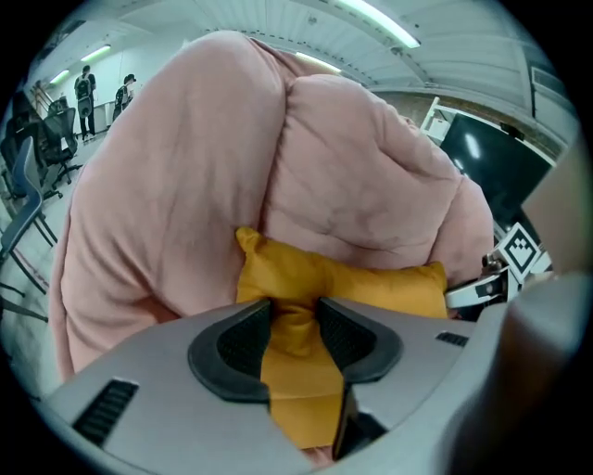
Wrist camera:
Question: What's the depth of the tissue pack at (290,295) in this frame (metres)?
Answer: Not visible.

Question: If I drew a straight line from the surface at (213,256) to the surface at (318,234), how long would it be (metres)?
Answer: 0.132

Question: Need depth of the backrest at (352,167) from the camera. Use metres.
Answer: 0.141

